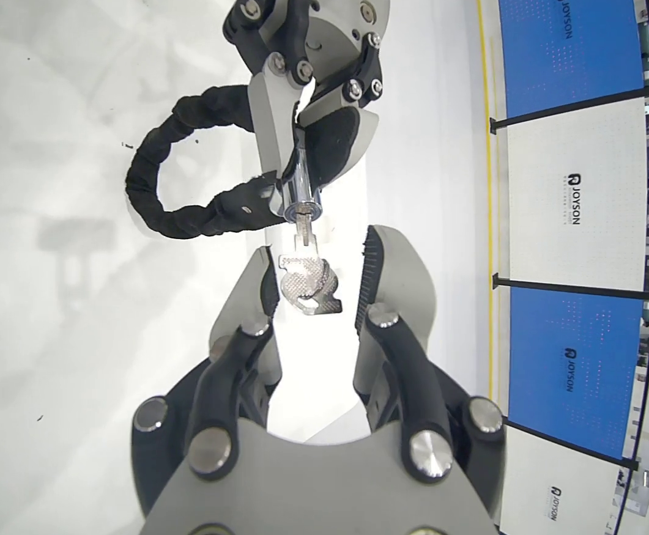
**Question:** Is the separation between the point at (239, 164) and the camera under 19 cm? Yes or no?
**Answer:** No

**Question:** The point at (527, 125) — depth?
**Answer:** Approximately 265.1 cm

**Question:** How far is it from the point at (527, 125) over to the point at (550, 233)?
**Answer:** Approximately 108.6 cm

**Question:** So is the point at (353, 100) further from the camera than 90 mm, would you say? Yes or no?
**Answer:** Yes

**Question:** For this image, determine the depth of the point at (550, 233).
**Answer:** Approximately 271.1 cm

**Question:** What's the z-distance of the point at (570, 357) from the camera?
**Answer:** Approximately 256.8 cm

